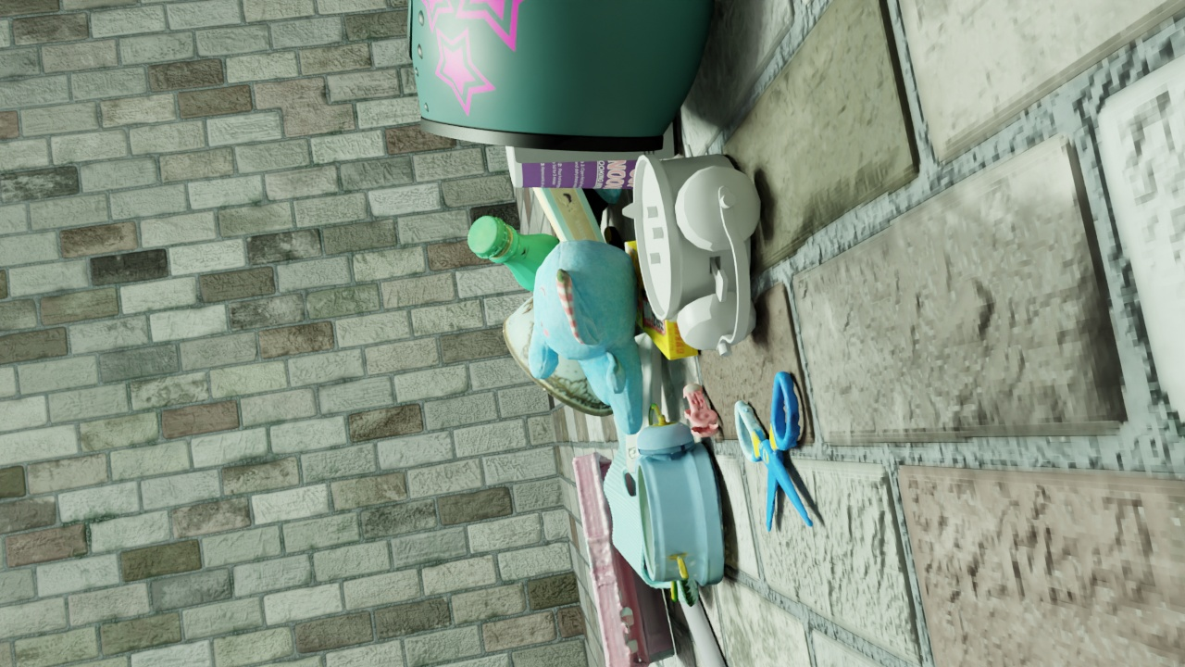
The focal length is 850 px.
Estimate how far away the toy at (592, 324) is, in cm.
76.1
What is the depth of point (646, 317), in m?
0.72
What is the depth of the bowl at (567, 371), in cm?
92.4
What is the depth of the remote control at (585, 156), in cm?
65.8
